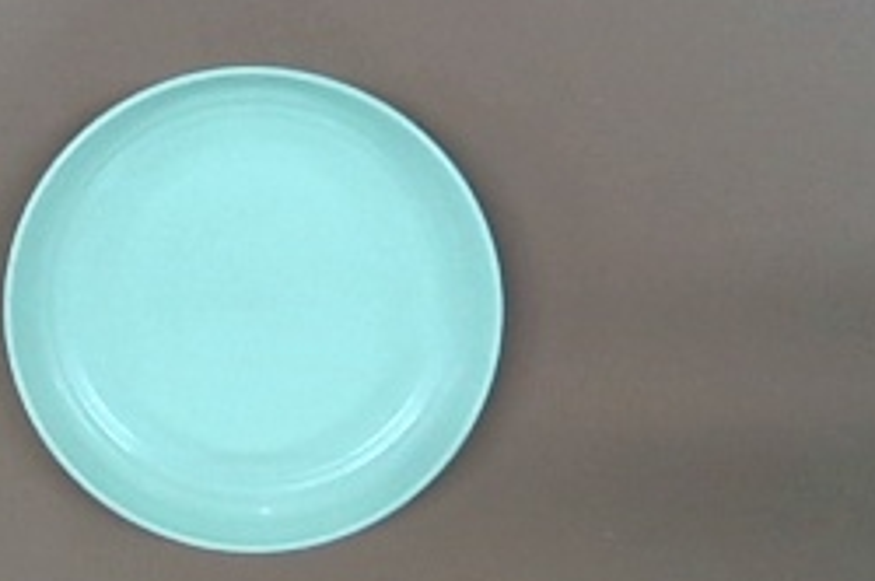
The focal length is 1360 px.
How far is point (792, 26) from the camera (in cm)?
54.5
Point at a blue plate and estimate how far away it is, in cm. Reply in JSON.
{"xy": [257, 274], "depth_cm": 55.8}
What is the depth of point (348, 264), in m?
0.556
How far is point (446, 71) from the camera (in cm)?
54.9
